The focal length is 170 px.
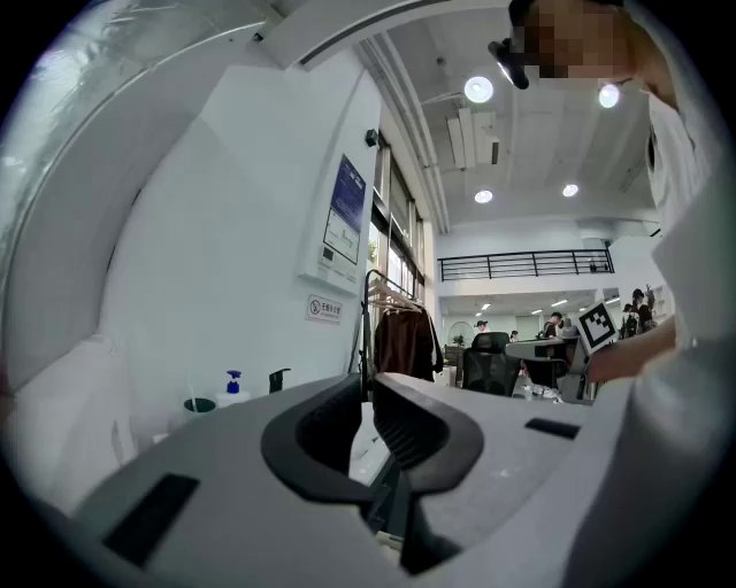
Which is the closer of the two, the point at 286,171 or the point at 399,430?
the point at 399,430

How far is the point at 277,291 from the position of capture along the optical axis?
0.61 m

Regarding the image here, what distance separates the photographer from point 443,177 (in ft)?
14.16

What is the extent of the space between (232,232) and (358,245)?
0.71m

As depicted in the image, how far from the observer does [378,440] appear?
1.536ft

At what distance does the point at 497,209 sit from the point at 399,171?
12.970ft

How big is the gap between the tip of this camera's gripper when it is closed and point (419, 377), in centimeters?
156.8

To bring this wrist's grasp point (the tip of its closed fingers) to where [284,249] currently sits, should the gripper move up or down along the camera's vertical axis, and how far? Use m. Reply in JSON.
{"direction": "up", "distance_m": 0.217}

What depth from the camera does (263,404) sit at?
6.6 centimetres

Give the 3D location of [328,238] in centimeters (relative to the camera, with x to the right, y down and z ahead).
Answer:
(-18.4, -25.7, 81.1)

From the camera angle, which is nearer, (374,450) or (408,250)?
(374,450)

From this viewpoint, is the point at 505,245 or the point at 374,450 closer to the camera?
the point at 374,450

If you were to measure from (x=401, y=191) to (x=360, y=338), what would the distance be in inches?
155.66

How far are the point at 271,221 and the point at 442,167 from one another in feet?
17.45

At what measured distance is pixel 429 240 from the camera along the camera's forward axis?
192.69 inches

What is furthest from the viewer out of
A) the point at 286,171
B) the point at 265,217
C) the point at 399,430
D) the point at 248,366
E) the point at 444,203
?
the point at 444,203

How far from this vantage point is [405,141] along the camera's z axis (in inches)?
107.37

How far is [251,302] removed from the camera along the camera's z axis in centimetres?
51.3

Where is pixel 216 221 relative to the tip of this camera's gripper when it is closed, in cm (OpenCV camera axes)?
(-45.4, -26.3, 29.1)

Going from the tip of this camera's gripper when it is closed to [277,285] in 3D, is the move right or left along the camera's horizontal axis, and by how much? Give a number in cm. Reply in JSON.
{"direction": "left", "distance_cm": 34.0}

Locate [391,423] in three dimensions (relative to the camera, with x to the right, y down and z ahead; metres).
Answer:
(0.014, 0.074, 0.083)

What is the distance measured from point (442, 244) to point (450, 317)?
2.59 m

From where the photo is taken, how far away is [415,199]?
13.816 feet

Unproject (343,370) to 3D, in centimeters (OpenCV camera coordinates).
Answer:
(-13.1, 45.7, 93.6)

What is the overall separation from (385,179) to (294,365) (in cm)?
296.0

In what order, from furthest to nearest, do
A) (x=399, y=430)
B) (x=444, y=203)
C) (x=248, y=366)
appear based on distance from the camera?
(x=444, y=203) > (x=248, y=366) > (x=399, y=430)

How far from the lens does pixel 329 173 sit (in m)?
0.82
